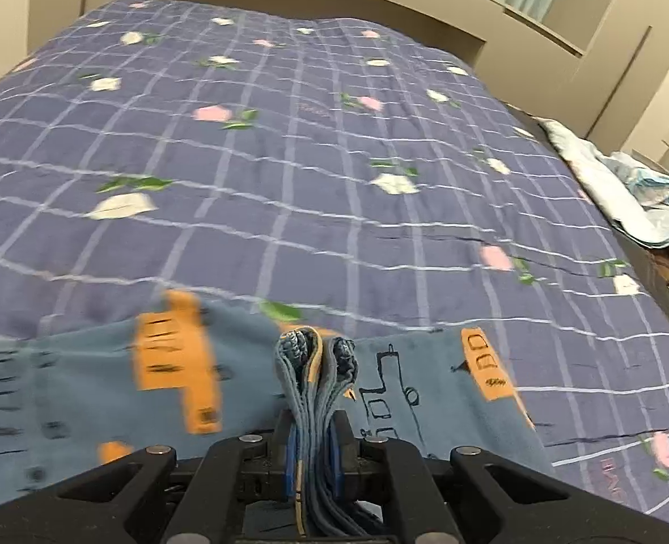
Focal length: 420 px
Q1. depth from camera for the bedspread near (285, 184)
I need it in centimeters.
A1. Somewhere near 40.6 cm.

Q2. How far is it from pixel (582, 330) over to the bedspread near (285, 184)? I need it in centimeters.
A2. About 33.3 cm.

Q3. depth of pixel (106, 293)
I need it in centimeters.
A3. 24.8 cm.

